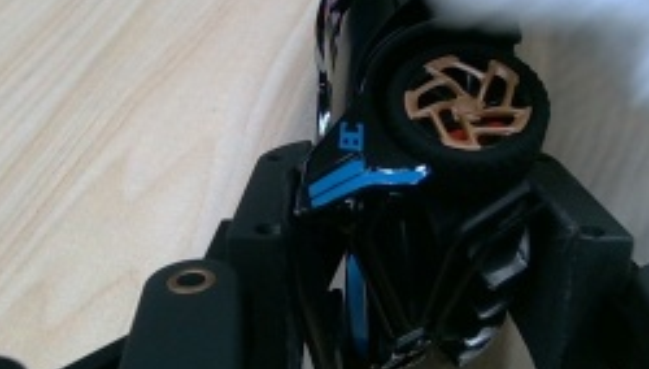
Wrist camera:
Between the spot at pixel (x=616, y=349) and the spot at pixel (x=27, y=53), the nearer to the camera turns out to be the spot at pixel (x=616, y=349).
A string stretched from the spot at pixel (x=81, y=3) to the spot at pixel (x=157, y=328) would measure 180mm.
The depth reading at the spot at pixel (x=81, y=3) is 206mm.
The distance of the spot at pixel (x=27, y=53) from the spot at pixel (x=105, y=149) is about 59mm.
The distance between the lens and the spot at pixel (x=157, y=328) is 62mm.
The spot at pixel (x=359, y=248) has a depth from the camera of 78mm.
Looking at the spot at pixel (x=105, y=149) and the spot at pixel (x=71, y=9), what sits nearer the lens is the spot at pixel (x=105, y=149).
